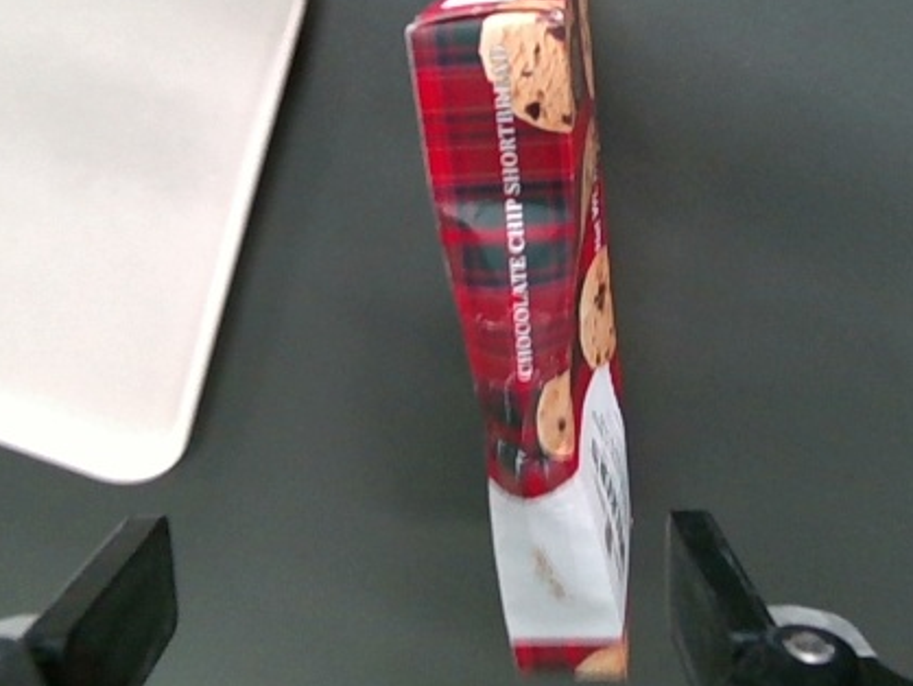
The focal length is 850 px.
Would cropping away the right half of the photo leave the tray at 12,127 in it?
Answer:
yes
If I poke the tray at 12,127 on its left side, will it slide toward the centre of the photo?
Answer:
yes
